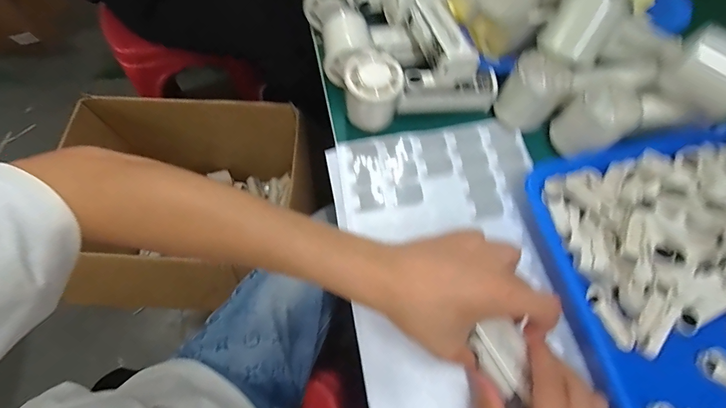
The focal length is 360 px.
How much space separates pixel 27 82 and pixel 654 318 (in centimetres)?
213.6

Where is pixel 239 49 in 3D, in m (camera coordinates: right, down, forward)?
(-0.303, -0.381, 0.884)

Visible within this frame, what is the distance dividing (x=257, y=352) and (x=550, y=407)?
14.23 inches

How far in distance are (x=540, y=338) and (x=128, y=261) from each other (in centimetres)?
70.4

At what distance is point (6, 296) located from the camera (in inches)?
7.78

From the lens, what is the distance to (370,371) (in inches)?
11.96

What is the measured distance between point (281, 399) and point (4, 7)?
1705 mm

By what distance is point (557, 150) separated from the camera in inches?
14.39

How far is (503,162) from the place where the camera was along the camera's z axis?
0.37 m

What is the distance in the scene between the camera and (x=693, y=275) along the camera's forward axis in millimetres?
300

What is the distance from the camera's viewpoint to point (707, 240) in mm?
309

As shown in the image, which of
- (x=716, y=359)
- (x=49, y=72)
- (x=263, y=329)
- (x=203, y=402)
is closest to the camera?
(x=716, y=359)

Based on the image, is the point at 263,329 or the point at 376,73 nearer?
the point at 376,73

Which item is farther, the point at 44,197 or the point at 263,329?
the point at 263,329

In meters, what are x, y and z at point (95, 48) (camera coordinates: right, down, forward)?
(-1.161, -0.678, 1.561)

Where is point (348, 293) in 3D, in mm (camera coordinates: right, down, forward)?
(-10, 62, 249)

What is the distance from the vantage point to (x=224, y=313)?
1.671 feet

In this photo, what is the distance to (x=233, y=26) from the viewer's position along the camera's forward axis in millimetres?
836

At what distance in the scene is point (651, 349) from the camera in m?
0.28

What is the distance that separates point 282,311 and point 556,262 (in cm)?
35.2

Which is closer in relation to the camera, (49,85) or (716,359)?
(716,359)

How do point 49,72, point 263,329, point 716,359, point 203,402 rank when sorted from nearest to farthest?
point 716,359 < point 203,402 < point 263,329 < point 49,72

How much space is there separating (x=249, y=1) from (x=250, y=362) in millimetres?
754
